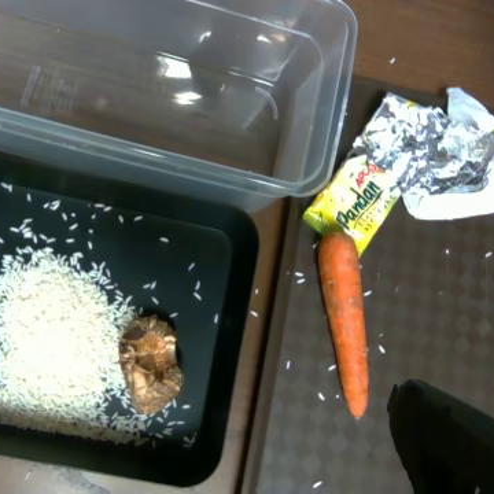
### Hey, how wide's the carrot?
A: 23 mm
B: 12 mm
C: 6 mm
D: 46 mm
A

### how long is the thing, the carrot
A: 77 mm
B: 135 mm
C: 236 mm
B

### At what distance from the camera does the carrot appear?
A: 479 mm
B: 321 mm
B

